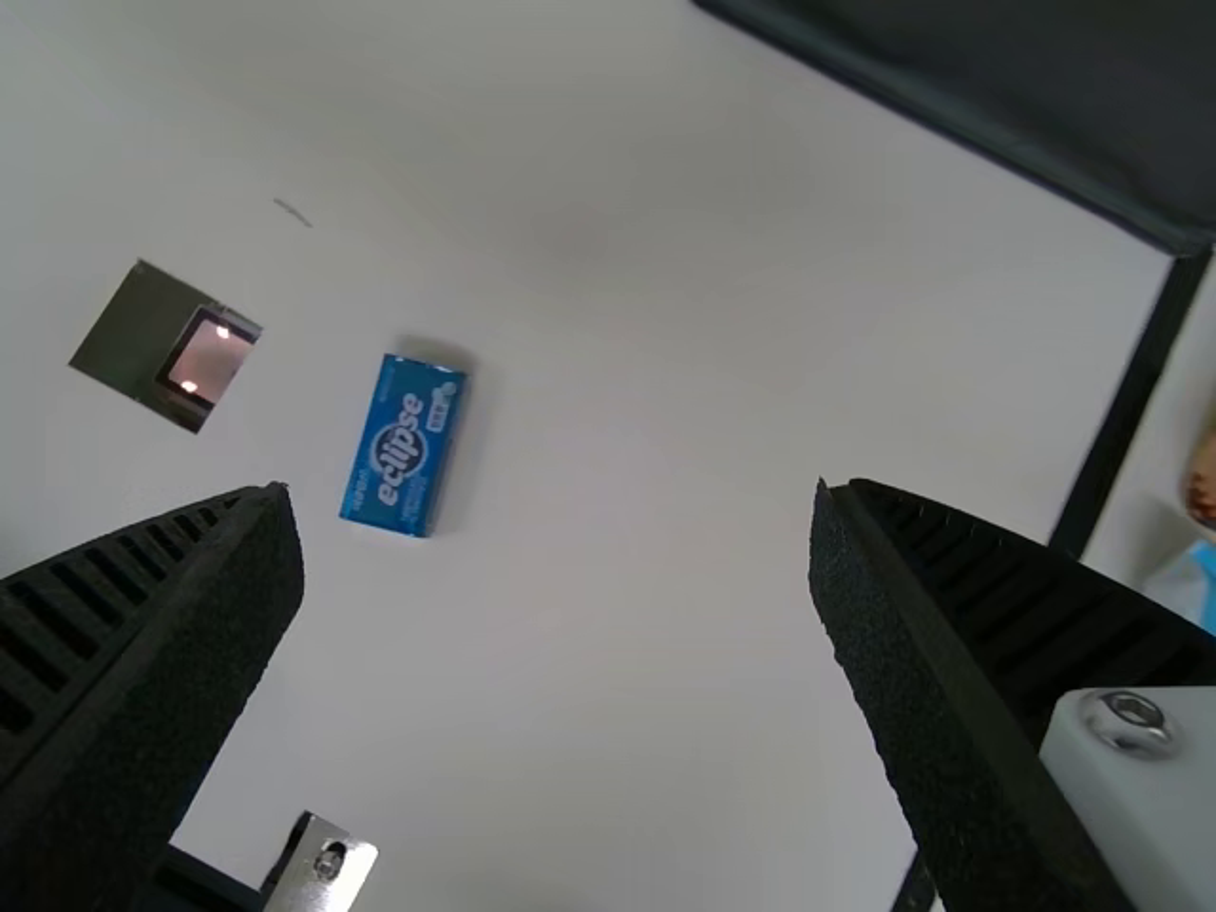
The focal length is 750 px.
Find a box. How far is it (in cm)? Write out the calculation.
Position in the image: (403, 445)
Opposite edges: (383, 529), (425, 364)
Size in the image = √((425 - 383)² + (529 - 364)²) = 170 px
Actual size ≈ 7.6 cm
Depth = focal length × actual size / size in the image = 750 × 7.6 / 170 = 33.5 cm
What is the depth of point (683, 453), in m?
0.359
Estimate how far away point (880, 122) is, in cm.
38.4
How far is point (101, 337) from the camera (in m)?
0.352
